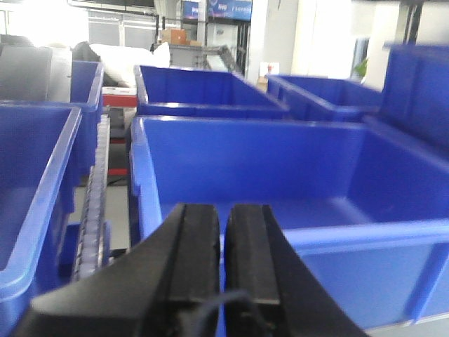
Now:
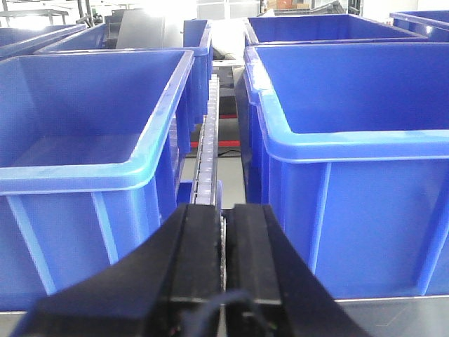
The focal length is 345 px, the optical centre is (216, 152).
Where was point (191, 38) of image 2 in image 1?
[80, 82]
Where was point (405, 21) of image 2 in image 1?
[277, 85]
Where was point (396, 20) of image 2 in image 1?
[269, 83]
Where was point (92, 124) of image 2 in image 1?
out of view
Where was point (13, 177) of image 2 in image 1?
out of view
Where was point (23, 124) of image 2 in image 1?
out of view
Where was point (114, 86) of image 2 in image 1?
out of view
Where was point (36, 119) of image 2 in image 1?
out of view
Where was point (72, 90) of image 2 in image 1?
out of view
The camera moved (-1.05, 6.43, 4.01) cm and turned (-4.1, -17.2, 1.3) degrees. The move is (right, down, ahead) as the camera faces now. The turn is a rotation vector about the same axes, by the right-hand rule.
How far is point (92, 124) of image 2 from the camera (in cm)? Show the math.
In image 1: out of view, so can't triangulate
Depth ≈ 68.3 cm
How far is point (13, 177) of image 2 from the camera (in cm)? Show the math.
In image 1: out of view, so can't triangulate
Depth ≈ 23.7 cm
